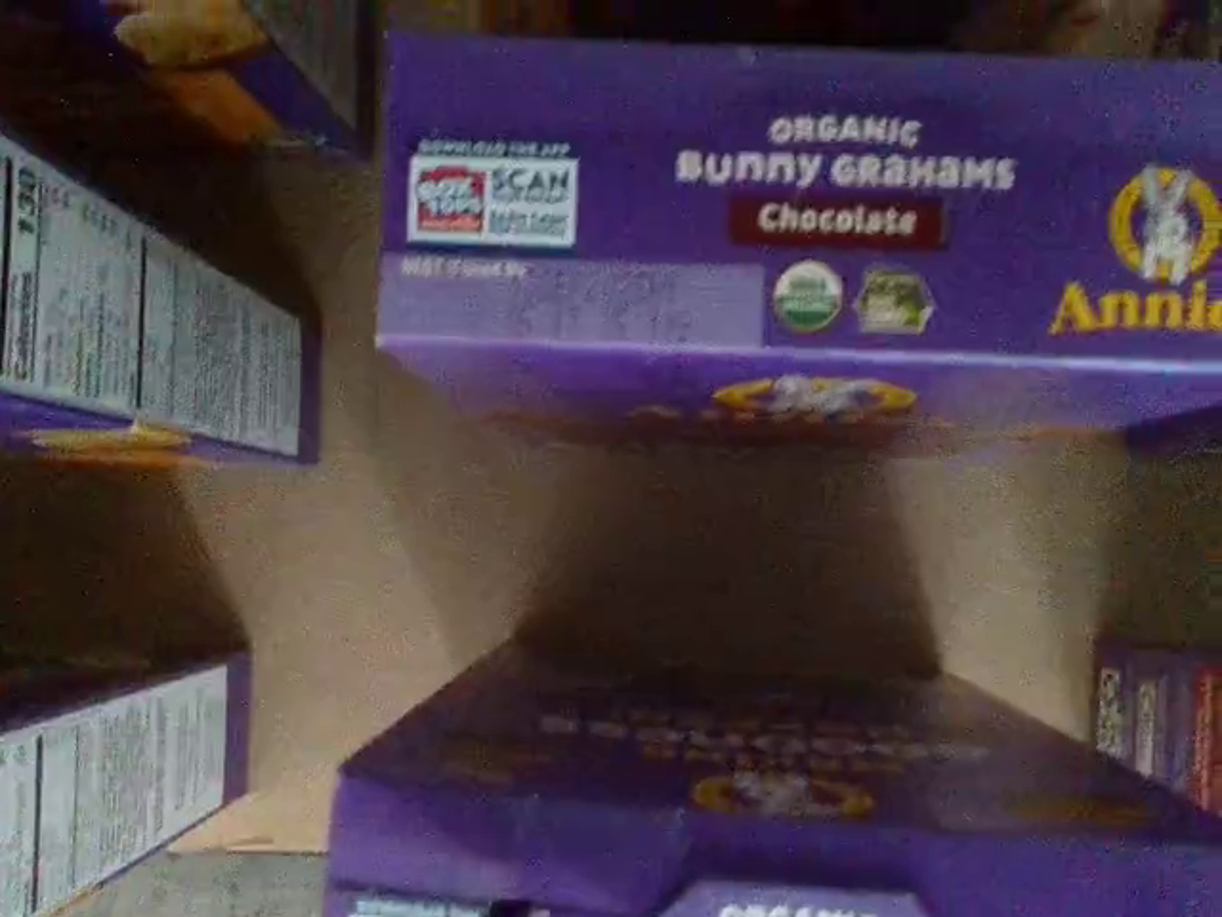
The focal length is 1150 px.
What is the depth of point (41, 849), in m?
0.24
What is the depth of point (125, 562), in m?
0.37
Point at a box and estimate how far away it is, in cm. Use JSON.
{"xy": [545, 788], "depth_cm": 17.2}
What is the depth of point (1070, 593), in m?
0.36
